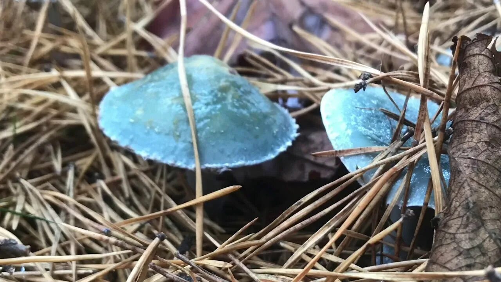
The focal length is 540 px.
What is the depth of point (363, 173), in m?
0.104
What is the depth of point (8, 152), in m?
0.134
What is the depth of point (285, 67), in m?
0.157
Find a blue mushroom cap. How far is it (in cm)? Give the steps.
Pixel: (214, 114)
Endpoints: (100, 108), (297, 127)
Apparent size = sqrt((297 - 100)**2 + (127 - 108)**2) = 198 px
Actual size ~ 4.4 cm
Distance from the camera = focal length * actual size / apparent size = 540 * 4.4 / 198 = 12.0 cm
